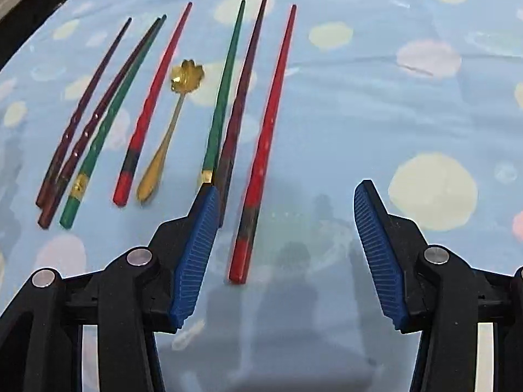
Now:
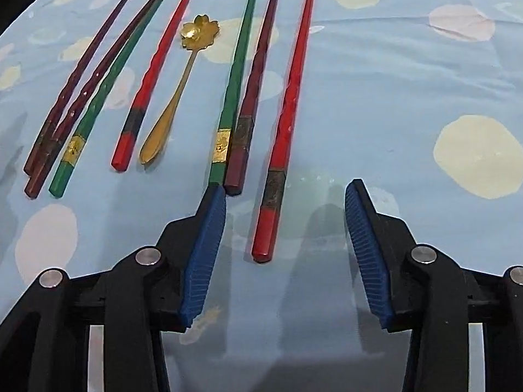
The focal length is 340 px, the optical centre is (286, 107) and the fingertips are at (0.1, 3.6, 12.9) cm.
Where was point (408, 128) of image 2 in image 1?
[369, 165]
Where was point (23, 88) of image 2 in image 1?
[29, 125]
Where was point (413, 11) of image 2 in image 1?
[383, 49]
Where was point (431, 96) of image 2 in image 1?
[393, 135]
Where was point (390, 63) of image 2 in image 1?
[357, 104]
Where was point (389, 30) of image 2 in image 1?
[359, 70]
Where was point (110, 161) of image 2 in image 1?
[111, 197]
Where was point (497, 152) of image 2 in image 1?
[448, 190]
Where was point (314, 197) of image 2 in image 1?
[283, 230]
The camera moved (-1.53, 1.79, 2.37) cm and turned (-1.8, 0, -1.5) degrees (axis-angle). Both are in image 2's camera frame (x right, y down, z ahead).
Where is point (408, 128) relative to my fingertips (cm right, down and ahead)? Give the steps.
In image 1: (369, 165)
Lens distortion: too large to triangulate
Depth by eye: about 15.4 cm
Right of the camera: about 5.8 cm
Down from the camera: about 1.0 cm
From the fingertips = (right, down, depth) - fingertips = (5.8, 1.0, 15.4) - (0.1, 3.6, 12.9) = (5.7, -2.6, 2.5) cm
If I closed now, would that point be between the fingertips? no
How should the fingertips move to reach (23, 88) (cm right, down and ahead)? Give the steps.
In image 1: (29, 125)
Lens distortion: too large to triangulate
Depth by eye: about 22.4 cm
Right of the camera: about -22.4 cm
Down from the camera: about -1.6 cm
From the fingertips = (right, down, depth) - fingertips = (-22.4, -1.6, 22.4) - (0.1, 3.6, 12.9) = (-22.5, -5.2, 9.5) cm
If I closed now, would that point be between the fingertips? no
